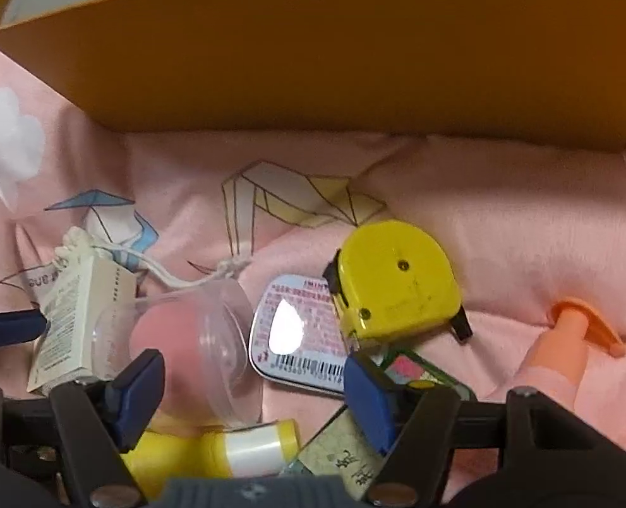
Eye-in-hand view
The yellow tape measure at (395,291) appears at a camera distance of 0.19 metres.
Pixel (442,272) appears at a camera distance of 0.20 metres.
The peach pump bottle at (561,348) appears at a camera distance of 0.17 metres.
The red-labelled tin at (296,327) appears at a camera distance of 0.21 metres.
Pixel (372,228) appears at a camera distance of 0.21 metres.
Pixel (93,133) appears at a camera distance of 0.25 metres.
